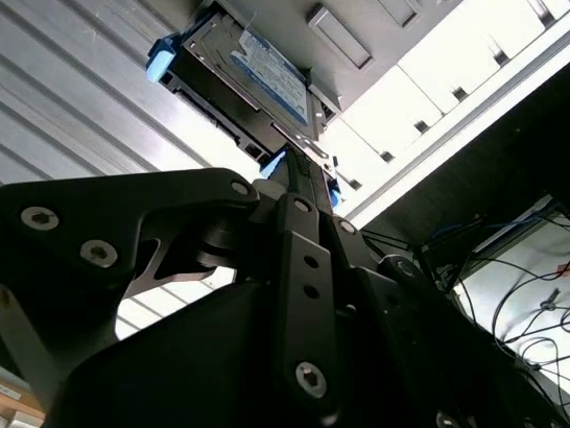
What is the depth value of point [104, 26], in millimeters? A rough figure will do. 320 millimetres
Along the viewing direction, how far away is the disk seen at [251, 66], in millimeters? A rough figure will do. 234 millimetres
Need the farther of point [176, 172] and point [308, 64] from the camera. point [308, 64]
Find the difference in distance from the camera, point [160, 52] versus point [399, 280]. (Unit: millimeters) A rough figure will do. 67 millimetres
